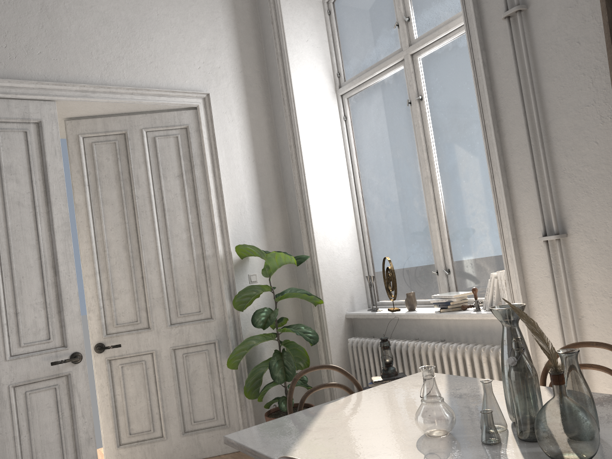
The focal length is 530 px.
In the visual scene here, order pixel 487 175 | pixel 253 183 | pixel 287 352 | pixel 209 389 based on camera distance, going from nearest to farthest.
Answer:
1. pixel 487 175
2. pixel 287 352
3. pixel 209 389
4. pixel 253 183

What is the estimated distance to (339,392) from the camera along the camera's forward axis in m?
4.35

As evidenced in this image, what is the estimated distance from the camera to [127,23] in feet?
13.6

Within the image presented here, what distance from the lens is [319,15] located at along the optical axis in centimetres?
475

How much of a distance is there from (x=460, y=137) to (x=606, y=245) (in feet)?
4.89

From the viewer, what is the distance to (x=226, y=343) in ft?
14.0

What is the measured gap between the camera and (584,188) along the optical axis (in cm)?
250

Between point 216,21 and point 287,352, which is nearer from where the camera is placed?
point 287,352

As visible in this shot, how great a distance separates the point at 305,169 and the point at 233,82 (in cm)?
101

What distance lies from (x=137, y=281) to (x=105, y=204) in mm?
665

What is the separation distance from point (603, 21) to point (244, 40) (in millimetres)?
3157

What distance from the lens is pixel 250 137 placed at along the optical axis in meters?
4.63

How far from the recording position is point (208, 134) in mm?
4398

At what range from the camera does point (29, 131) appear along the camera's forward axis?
3.71 m

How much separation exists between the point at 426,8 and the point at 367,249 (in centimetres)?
196

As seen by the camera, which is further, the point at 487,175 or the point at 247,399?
the point at 247,399

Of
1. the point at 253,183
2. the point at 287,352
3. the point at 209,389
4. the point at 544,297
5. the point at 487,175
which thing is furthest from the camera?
the point at 253,183

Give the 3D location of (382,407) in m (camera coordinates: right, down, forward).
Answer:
(0.31, 0.70, 2.14)

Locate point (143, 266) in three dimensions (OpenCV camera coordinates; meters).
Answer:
(-1.29, 0.26, 4.21)

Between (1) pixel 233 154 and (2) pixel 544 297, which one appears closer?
(2) pixel 544 297

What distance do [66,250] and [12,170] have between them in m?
0.65

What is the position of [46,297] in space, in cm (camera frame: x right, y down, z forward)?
(-178, 44, 362)

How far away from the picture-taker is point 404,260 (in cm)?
427
